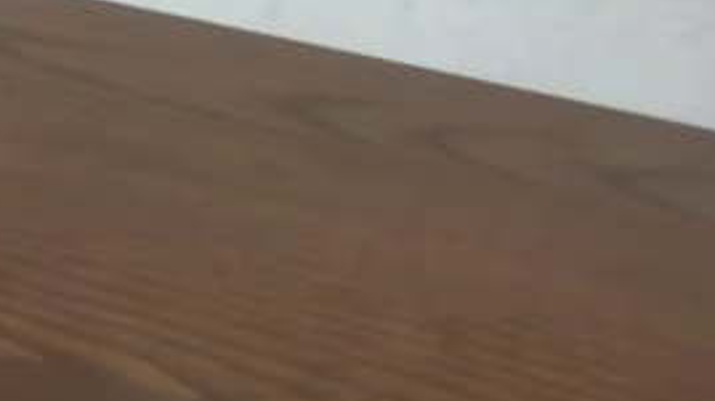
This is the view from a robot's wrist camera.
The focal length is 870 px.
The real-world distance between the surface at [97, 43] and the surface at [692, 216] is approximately 0.371 m.
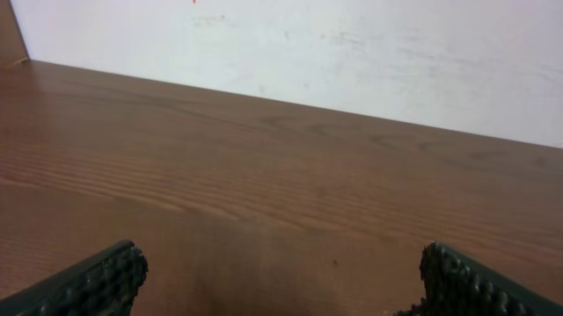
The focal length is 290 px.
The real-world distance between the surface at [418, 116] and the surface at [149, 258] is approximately 0.565 m.
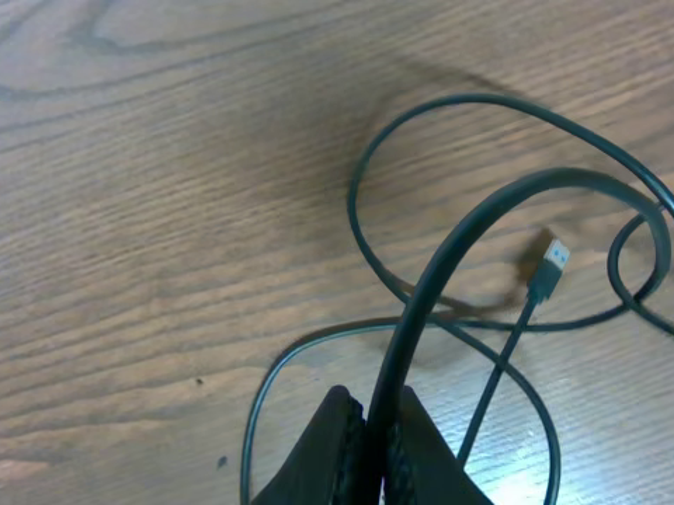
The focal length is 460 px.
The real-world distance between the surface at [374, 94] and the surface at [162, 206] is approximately 0.145 m.
